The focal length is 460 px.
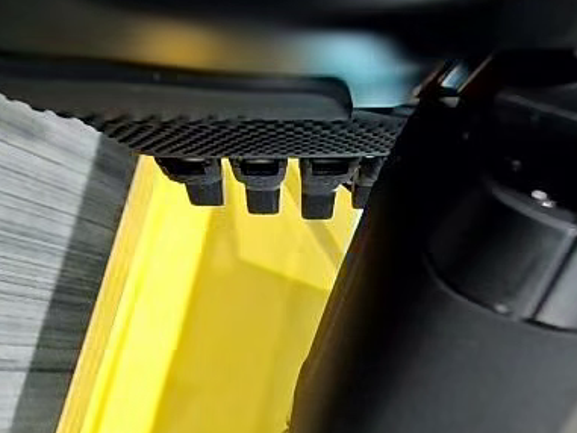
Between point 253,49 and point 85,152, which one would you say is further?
point 85,152

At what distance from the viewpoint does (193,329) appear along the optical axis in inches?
23.22

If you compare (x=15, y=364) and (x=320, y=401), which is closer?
(x=320, y=401)

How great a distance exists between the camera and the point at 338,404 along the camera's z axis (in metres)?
0.075

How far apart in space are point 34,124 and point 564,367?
2.185 feet

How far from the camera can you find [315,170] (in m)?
0.147

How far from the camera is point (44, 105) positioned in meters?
0.070

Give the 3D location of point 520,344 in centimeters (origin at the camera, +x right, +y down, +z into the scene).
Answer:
(3.1, 1.7, 5.9)

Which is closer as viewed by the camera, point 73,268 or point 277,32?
point 277,32

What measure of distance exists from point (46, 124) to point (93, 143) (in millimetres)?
68

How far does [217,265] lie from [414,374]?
555 mm

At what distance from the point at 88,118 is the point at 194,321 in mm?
538

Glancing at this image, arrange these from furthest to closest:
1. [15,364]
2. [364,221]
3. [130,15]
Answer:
[15,364] > [364,221] > [130,15]

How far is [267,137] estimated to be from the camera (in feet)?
0.301

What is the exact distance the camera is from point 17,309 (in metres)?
0.615

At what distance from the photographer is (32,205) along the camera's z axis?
0.614 meters

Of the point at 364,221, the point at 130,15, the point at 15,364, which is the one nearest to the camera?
the point at 130,15

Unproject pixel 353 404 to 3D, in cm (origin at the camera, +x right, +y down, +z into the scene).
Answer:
(1.1, 3.1, 7.2)

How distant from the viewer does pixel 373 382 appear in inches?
2.71

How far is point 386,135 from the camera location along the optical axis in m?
0.091

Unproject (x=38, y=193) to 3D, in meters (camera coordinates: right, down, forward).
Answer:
(-0.334, -0.030, 0.617)

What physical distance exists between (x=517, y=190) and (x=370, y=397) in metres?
0.038
